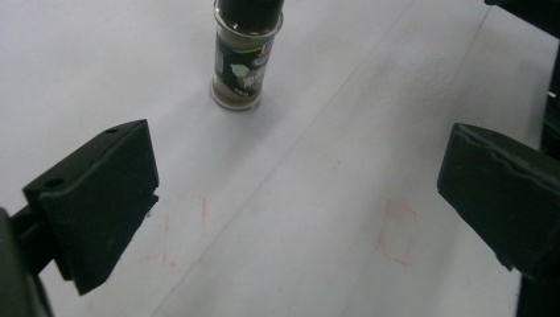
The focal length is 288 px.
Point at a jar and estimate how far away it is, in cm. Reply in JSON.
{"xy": [241, 62], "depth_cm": 18.7}
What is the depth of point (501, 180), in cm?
6.2
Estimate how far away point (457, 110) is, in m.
0.30
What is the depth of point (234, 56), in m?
0.18
